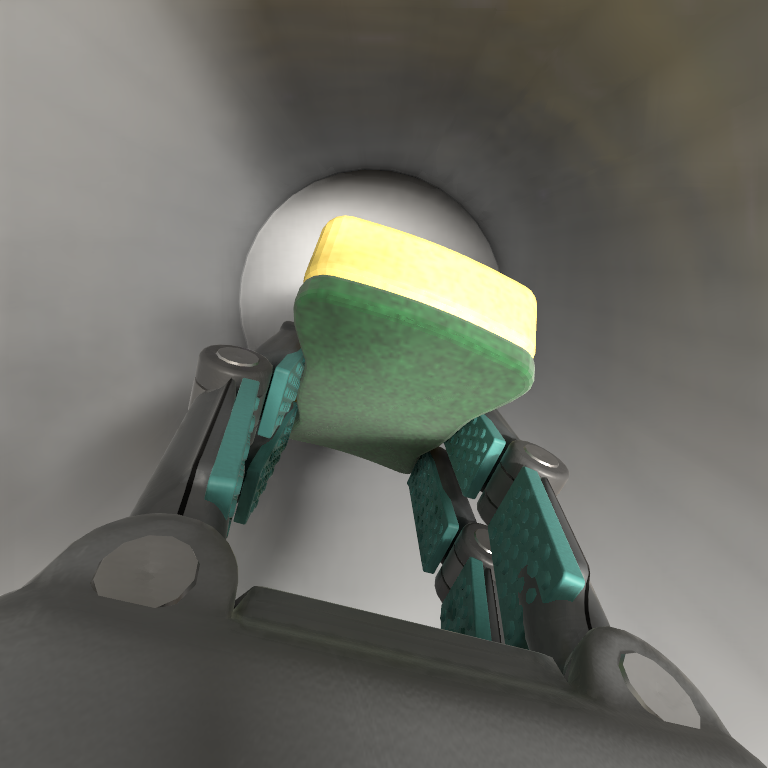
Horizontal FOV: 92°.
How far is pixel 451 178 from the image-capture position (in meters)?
0.208

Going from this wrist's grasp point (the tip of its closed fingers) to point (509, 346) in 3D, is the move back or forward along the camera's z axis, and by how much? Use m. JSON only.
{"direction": "back", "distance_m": 0.038}

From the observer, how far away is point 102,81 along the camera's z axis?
92 mm

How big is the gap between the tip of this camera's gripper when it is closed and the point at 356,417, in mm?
7

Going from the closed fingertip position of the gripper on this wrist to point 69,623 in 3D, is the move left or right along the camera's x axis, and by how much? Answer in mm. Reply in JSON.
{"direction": "left", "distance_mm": 17}

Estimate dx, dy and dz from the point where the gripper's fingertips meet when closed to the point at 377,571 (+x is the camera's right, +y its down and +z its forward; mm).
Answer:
(3, 79, 60)

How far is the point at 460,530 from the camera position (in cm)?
11.4

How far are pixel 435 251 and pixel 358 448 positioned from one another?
8.9 centimetres

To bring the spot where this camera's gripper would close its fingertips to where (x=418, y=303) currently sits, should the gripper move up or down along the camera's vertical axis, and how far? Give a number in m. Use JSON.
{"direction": "up", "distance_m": 0.036}

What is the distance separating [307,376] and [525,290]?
0.067 meters

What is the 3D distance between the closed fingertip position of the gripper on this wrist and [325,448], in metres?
0.148

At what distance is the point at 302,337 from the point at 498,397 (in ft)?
0.177

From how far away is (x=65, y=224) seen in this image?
11.4 centimetres

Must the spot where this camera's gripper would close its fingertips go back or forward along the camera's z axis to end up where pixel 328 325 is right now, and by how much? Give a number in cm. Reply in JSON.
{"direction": "back", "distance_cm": 3.9}

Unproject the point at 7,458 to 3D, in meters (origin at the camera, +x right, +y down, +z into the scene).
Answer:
(-0.116, 0.023, 0.113)

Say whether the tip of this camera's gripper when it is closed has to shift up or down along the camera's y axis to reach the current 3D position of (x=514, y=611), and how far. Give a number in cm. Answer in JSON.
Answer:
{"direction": "down", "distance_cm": 2.4}

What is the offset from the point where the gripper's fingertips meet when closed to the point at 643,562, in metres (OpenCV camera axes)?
(0.097, 0.046, 0.002)

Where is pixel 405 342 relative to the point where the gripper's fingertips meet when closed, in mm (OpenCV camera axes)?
(11, -27, -38)

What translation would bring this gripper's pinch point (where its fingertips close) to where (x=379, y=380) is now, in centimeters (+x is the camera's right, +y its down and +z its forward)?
(0.5, -1.8, -2.2)

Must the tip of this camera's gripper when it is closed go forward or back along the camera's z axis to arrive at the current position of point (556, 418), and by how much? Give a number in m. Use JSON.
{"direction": "forward", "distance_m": 0.064}
